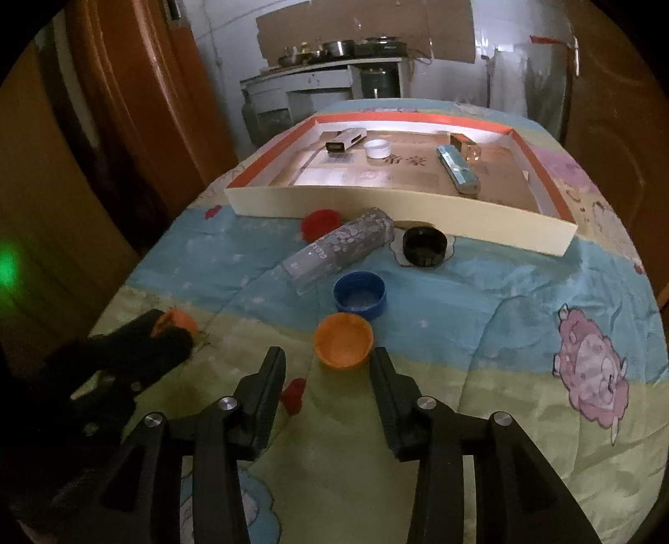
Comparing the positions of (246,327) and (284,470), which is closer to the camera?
(284,470)

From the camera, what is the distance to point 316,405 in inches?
4.55

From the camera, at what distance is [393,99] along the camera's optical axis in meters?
0.542

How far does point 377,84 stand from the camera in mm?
1399

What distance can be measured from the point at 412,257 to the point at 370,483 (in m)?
0.133

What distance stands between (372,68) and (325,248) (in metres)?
1.818

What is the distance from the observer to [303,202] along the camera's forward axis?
20.4 centimetres

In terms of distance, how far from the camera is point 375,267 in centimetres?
16.8

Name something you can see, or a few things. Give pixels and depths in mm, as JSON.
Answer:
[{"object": "bottle", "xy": [339, 251], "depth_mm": 163}, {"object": "blue cap", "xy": [360, 293], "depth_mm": 151}, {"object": "open orange cap", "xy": [344, 340], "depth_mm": 129}, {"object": "bedspread", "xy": [523, 293], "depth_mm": 133}, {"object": "shallow box", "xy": [397, 201], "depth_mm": 174}, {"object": "black cap", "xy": [424, 246], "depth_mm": 164}]

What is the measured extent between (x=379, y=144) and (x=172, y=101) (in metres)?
0.265

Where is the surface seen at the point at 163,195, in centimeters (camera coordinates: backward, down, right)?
(-26.3, -9.9, -21.4)

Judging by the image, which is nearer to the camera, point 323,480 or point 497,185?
point 323,480

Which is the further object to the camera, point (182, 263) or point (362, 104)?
point (362, 104)

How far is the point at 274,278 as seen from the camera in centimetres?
17.8

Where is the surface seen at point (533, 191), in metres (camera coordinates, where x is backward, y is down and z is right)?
(-0.198, -0.086, 0.204)

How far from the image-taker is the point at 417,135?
318 mm

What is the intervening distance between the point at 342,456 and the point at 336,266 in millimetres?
112

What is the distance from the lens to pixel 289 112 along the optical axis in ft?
5.548
